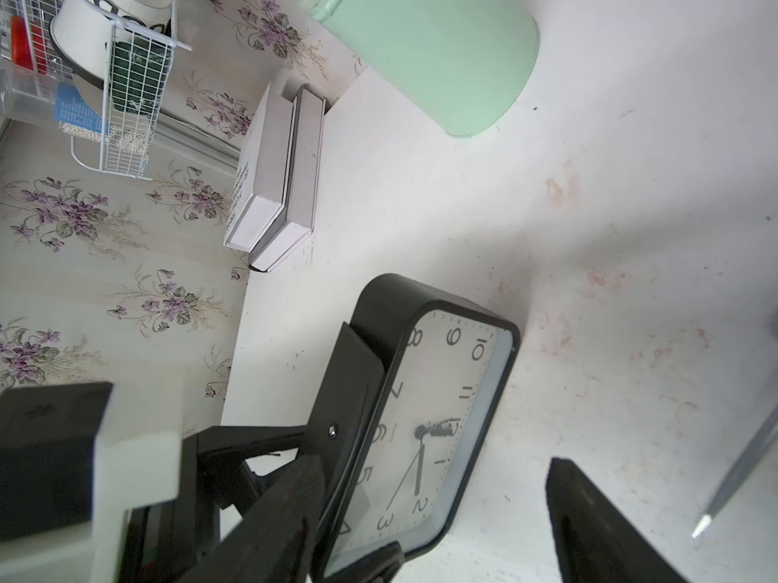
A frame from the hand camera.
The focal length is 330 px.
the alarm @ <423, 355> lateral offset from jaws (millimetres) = left 4
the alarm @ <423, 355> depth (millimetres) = 157
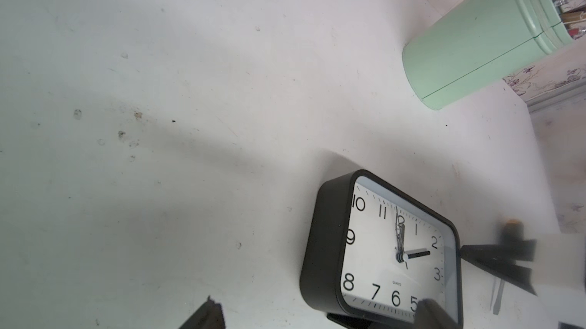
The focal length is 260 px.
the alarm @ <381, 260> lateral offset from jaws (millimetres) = right 47
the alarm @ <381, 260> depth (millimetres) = 202
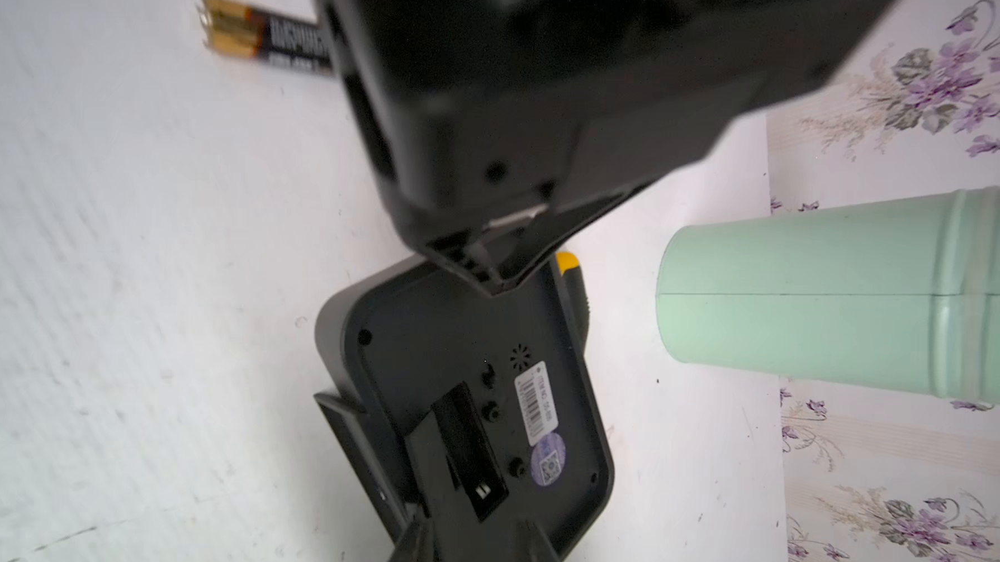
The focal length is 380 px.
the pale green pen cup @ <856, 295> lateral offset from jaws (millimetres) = right 206
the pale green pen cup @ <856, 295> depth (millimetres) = 200
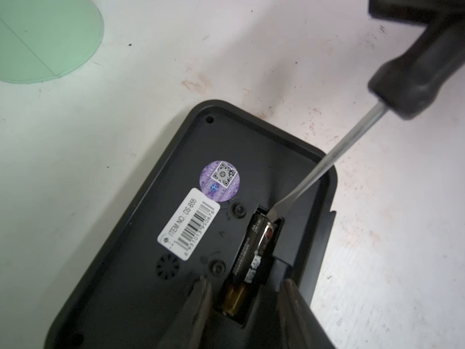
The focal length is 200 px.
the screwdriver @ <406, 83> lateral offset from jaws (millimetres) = right 49
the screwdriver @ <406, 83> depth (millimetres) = 62
